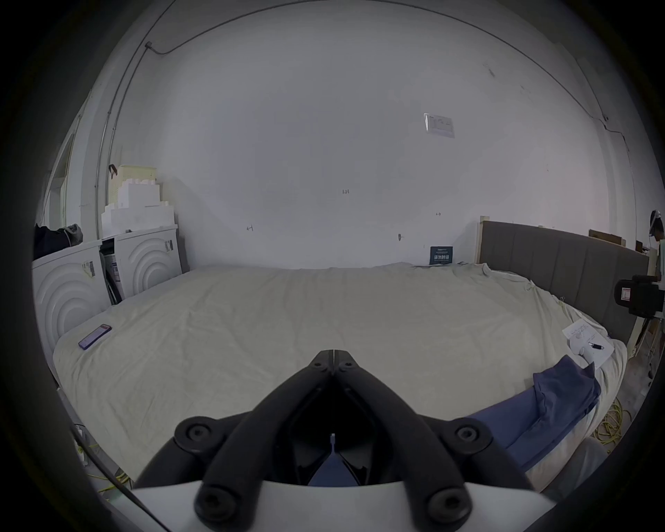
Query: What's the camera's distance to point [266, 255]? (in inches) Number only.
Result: 49.8
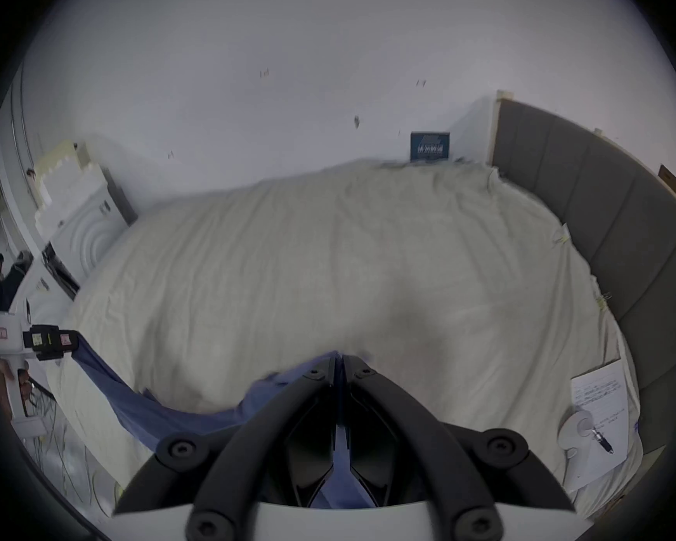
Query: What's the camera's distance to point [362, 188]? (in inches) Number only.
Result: 26.5
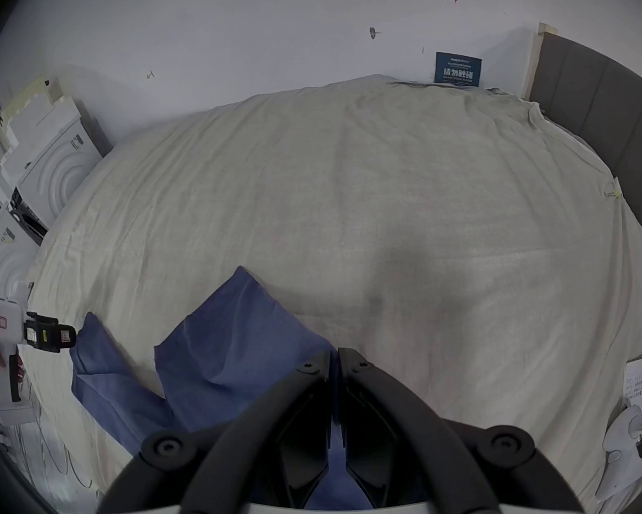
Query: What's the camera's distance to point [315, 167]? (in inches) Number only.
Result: 14.2
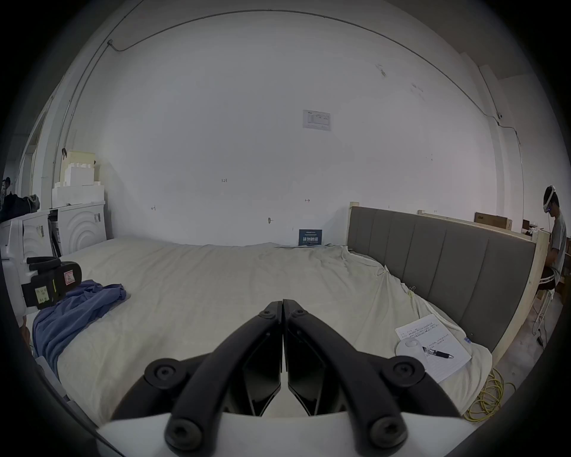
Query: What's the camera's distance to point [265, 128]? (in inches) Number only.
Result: 43.1
